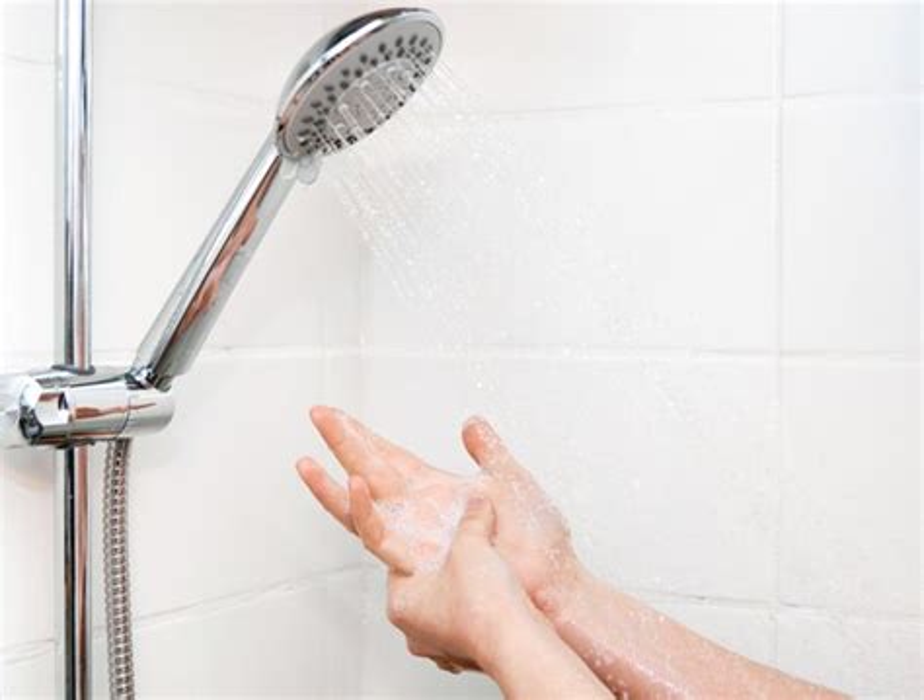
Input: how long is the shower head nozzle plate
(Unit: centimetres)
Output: Roughly 9.3 centimetres.
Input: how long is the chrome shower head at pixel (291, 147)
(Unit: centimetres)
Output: Roughly 21.4 centimetres.
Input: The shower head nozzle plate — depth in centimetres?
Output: Roughly 83.5 centimetres.
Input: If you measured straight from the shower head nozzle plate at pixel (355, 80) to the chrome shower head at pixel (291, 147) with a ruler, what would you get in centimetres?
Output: Roughly 4.7 centimetres.
